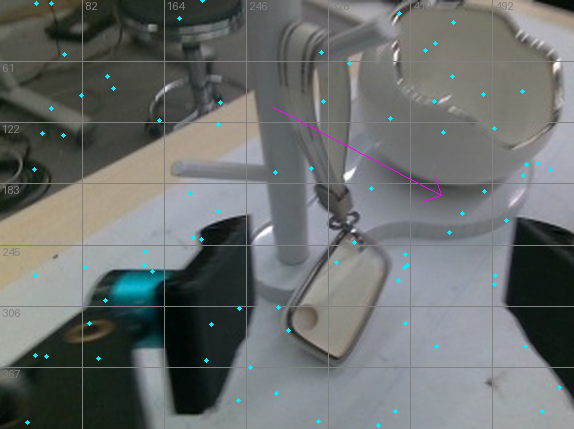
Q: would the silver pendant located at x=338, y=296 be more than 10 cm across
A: no
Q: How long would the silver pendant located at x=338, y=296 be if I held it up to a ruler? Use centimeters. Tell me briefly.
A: Looks like 6.6 cm.
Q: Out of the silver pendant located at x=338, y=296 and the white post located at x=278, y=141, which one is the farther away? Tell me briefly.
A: That would be the silver pendant.
